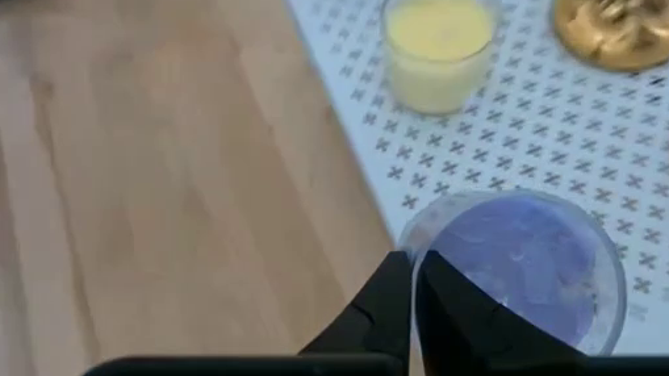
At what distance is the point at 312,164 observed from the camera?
0.361 meters

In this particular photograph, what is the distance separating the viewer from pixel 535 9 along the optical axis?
220 mm

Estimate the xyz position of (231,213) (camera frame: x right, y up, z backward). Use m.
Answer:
(-0.083, -0.021, -0.357)

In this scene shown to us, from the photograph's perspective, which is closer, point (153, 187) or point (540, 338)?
point (540, 338)

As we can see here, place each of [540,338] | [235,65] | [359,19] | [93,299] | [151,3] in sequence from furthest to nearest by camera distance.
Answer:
[151,3] > [235,65] > [93,299] > [359,19] > [540,338]

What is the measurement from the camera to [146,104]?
0.414 meters

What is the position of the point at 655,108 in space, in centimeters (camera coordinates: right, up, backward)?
(15.2, 3.8, -18.9)

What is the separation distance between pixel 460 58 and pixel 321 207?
201mm

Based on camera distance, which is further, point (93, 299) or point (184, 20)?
point (184, 20)

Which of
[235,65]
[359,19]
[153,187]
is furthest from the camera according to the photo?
[235,65]

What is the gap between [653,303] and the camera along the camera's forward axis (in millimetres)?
159

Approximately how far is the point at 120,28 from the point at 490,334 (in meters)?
0.499

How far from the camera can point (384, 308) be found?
2.83 inches

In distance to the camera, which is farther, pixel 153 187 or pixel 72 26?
pixel 72 26

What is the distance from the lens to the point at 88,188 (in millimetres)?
390

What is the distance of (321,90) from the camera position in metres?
0.387

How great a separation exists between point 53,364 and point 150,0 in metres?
0.356

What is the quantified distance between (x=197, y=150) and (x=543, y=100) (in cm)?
28.9

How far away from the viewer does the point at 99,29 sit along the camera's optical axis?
1.508ft

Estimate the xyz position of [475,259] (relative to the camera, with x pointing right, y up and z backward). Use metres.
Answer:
(0.040, -0.020, -0.117)

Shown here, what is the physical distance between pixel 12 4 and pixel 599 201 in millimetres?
601

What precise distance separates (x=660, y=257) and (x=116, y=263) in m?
0.369

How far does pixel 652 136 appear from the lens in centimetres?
18.4
